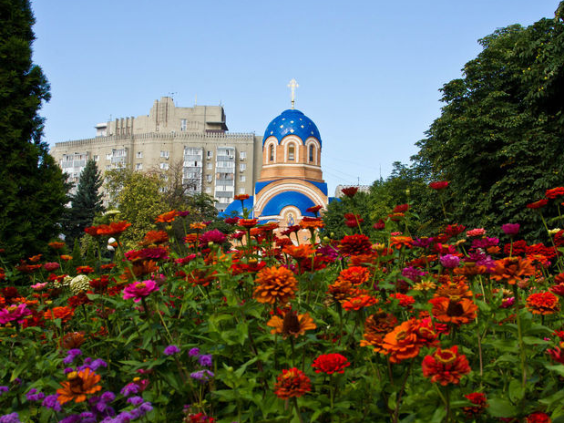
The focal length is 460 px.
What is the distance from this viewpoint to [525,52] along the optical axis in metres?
14.0

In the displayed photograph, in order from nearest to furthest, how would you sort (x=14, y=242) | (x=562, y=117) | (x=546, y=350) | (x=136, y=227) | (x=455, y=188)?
1. (x=546, y=350)
2. (x=14, y=242)
3. (x=562, y=117)
4. (x=455, y=188)
5. (x=136, y=227)

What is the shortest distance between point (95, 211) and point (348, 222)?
120ft

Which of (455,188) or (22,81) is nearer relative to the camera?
(22,81)

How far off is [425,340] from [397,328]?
97 millimetres

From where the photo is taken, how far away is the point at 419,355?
6.80ft

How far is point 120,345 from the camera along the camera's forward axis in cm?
260

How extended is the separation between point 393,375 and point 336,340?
1.29 ft

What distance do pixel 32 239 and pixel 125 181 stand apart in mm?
28357

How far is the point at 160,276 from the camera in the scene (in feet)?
8.44

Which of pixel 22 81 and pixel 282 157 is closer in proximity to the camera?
pixel 22 81

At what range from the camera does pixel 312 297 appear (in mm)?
3078

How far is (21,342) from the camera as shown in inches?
113

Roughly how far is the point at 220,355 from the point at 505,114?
16.8 meters

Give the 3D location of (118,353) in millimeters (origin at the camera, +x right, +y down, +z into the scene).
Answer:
(-910, 791, 2630)

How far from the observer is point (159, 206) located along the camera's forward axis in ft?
106

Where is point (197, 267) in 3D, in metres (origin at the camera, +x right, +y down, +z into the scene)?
(-0.54, 0.36, 2.98)

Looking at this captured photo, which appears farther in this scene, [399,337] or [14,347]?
[14,347]

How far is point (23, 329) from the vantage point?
9.87ft

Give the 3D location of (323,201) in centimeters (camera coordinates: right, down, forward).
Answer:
(305, -71, 3433)

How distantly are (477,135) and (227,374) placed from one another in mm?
16423

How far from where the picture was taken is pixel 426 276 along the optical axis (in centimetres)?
300

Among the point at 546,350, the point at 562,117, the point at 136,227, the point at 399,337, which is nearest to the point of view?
the point at 399,337
